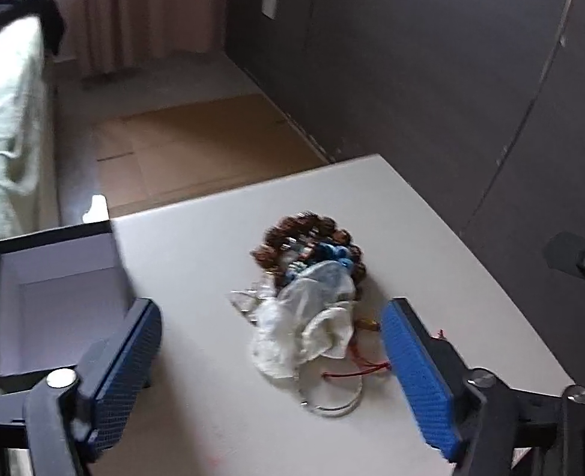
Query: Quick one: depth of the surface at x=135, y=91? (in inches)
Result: Looks like 52.3 in.
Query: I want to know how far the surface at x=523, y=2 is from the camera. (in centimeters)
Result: Approximately 46.4 cm.
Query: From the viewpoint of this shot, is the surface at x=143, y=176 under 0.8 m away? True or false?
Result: false
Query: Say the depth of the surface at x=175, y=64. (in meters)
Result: It's about 1.527 m away.
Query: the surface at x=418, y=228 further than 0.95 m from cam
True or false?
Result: false
